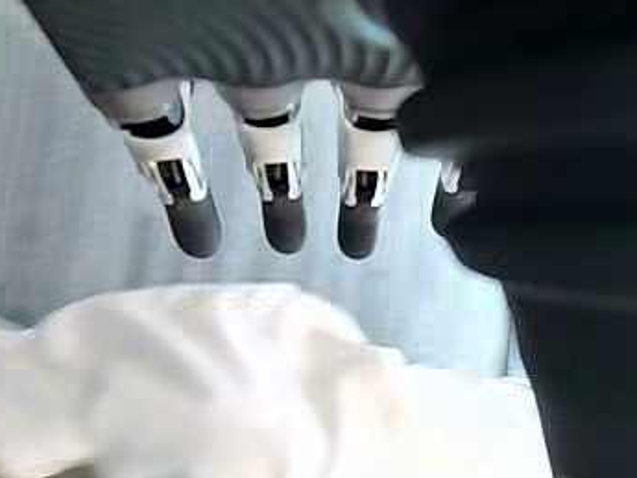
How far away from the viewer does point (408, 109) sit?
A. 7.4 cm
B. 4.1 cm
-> A
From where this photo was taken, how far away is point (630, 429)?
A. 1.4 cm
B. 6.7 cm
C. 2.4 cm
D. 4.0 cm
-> B
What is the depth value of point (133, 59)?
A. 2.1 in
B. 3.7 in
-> B
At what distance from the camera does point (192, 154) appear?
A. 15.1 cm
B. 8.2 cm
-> A
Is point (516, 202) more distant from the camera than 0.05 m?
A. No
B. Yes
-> B
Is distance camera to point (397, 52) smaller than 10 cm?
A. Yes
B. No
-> A
